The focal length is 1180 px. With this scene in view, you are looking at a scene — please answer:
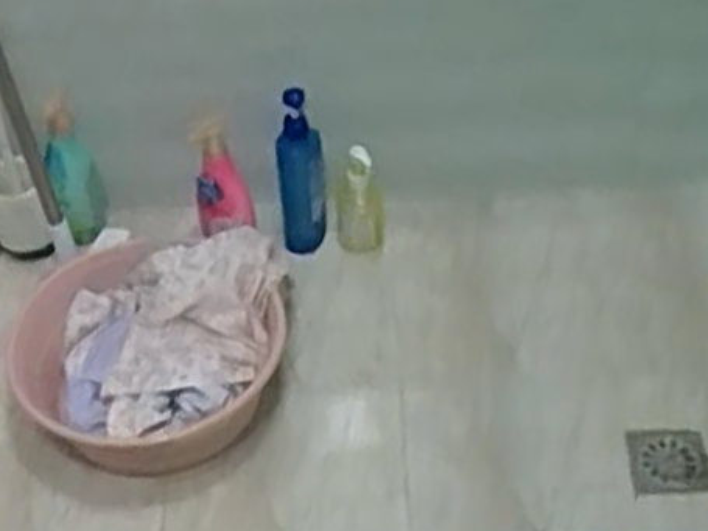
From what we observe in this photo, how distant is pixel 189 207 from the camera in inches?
71.26

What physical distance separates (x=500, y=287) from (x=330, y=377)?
0.283 metres

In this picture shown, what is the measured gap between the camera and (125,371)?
1.540 metres

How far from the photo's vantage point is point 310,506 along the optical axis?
1.476m

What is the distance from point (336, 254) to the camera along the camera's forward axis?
1809 millimetres

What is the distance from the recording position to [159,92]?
1.804 meters

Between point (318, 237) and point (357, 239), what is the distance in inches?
2.91

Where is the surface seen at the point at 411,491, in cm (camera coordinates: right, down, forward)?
(7.5, 29.8, 156.3)

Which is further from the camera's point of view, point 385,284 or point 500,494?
point 385,284

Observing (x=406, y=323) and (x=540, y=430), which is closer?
(x=540, y=430)

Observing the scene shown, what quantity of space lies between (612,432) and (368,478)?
1.066ft

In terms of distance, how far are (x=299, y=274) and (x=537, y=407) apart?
15.99 inches

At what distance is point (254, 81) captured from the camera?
168.4 centimetres

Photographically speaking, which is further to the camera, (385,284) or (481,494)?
(385,284)

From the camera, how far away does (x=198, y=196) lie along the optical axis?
5.768 feet

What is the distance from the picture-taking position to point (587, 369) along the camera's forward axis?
5.316 ft

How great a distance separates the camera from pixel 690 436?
60.06 inches

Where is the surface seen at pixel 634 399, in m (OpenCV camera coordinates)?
(0.365, 0.175, 1.558)

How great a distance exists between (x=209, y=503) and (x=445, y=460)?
0.327 meters

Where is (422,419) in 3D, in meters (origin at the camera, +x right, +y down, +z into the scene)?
(0.092, 0.209, 1.608)

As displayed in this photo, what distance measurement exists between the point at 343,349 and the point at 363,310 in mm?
73

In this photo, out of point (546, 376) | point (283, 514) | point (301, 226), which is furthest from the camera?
point (301, 226)

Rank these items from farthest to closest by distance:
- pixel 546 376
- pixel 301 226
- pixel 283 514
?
pixel 301 226, pixel 546 376, pixel 283 514
